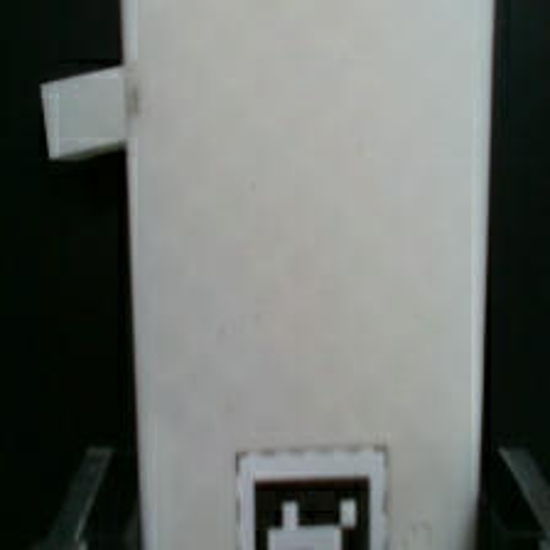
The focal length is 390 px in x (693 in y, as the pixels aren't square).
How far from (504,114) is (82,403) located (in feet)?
0.868

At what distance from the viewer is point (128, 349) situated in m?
0.230

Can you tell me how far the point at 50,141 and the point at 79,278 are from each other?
5.3 centimetres

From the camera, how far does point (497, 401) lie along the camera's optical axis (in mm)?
235

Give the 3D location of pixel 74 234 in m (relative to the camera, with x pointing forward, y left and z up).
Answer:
(0.223, 0.117, 0.012)

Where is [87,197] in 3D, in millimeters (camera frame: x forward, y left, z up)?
(221, 109, 23)

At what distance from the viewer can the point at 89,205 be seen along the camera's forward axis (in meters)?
0.222

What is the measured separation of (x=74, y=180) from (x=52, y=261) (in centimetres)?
3.0

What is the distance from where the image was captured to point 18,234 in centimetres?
22.1

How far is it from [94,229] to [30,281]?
4.0 cm

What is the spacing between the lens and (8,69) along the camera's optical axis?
21.4 centimetres

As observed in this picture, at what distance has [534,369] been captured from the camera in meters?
0.235

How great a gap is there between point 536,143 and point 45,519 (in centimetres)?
31.6

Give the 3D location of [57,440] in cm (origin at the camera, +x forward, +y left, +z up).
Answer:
(23.1, 13.1, -5.7)

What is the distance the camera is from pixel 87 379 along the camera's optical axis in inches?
9.05

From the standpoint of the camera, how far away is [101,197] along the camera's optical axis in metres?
0.221

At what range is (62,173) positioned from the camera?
22.0 cm

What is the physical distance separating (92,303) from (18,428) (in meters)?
0.061
